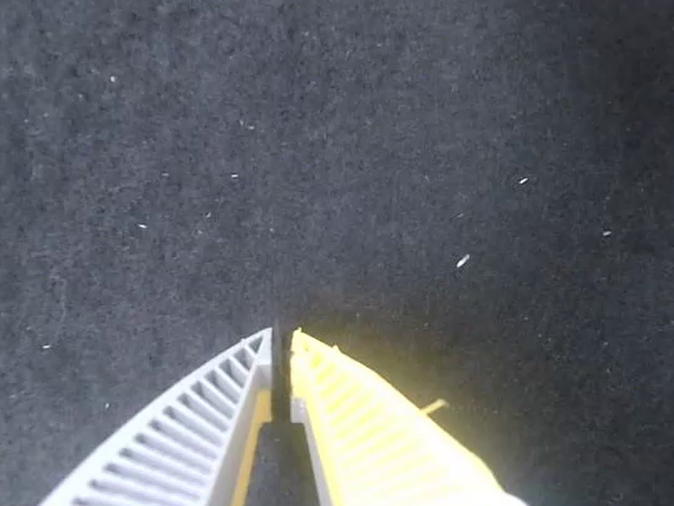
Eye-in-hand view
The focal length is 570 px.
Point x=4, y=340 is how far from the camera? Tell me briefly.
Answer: It's roughly 13.5cm from the lens.
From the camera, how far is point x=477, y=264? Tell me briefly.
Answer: Estimated at 13.8cm.
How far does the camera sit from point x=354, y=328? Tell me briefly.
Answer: Approximately 13.6cm.
